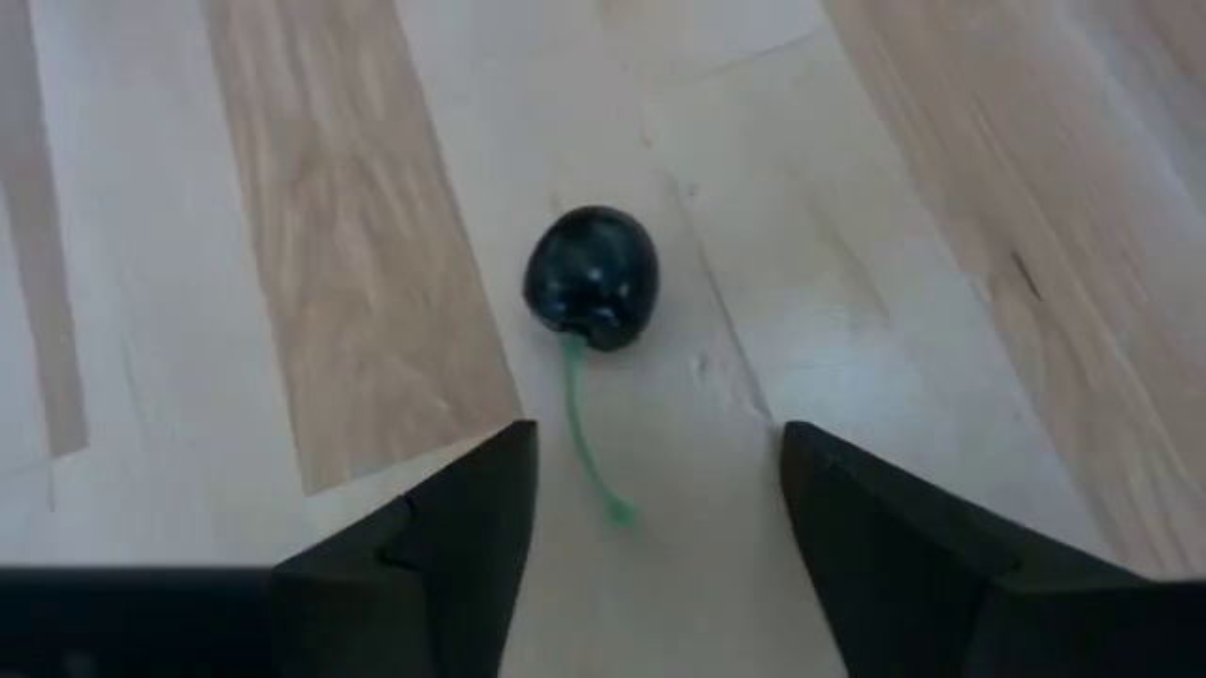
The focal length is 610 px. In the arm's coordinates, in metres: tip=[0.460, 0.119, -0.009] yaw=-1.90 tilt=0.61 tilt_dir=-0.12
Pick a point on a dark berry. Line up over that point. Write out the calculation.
Dark berry: at (594, 275)
Where the gripper would land: (664, 446)
Gap right in the picture: about -0.010 m
Gap up in the picture: about 0.027 m
Picture right, in the arm's axes = (cos(yaw), sin(yaw)) = (cos(-1.90), sin(-1.90)) = (-0.323, -0.946)
Picture up, in the arm's axes = (-sin(yaw), cos(yaw)) = (0.946, -0.323)
Move = gap right * picture right + gap up * picture up = -0.010 * (-0.323, -0.946) + 0.027 * (0.946, -0.323) = (0.029, 0.001) m
New position = tip + move = (0.460, 0.119) + (0.029, 0.001) = (0.489, 0.120) m
Length of the move = sqrt(0.029^2 + 0.001^2) = 0.029 m
Lined up before the move (within 0.02 m)? 0.029 >= 0.02, so no
